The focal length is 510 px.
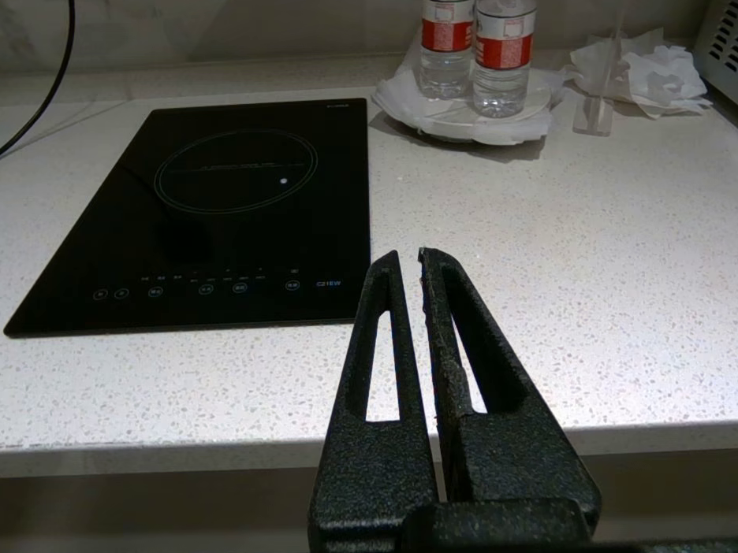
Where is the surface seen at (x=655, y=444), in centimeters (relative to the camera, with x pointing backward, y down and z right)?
(-35.7, 12.0, 20.5)

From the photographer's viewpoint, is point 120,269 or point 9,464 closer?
point 9,464

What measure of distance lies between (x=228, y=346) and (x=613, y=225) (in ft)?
1.261

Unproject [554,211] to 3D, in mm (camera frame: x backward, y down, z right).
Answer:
(-521, -67, 191)

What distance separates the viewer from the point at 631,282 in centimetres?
44.3

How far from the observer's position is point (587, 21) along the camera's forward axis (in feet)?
2.408

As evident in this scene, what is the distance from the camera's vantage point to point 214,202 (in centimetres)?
55.3

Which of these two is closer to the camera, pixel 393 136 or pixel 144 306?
pixel 144 306

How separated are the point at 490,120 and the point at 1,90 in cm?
73.0

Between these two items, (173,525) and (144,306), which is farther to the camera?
(173,525)

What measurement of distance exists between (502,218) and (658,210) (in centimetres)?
16.2

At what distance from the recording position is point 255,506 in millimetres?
451

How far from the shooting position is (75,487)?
17.05 inches

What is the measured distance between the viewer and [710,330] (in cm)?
39.8

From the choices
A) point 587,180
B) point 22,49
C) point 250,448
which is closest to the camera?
point 250,448

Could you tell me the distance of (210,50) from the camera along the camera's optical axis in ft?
2.471

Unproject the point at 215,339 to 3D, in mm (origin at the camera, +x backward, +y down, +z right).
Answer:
(-419, 52, -127)

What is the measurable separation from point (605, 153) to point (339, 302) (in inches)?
15.42

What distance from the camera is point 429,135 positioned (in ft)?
2.135

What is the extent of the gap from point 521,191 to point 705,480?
1.044 feet

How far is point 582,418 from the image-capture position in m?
0.348

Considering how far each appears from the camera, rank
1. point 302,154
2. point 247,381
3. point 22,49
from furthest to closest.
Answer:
point 22,49 > point 302,154 > point 247,381

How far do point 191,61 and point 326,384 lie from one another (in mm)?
603
